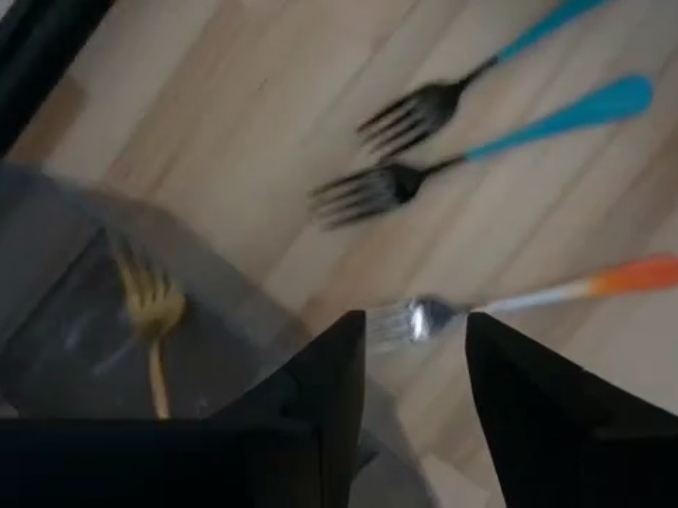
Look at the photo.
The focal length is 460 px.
Operator: Camera-to-orange-handled metal fork at (534,295) range? (in cm) Round it.
Robot: 22
Operator: Camera-to-surface at (139,138) range? (in cm) Round it.
Robot: 22
Operator: Camera-to-surface at (534,57) range? (in cm) Round it.
Robot: 21
